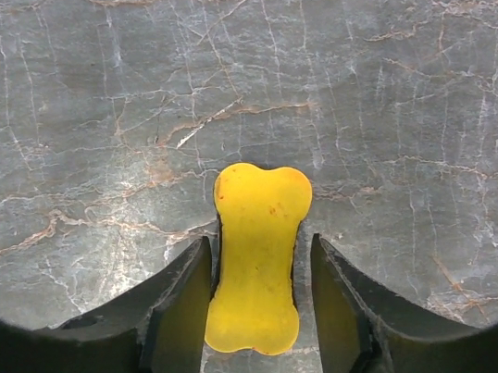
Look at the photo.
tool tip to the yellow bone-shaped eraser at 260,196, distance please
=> That's about 1.9 centimetres.
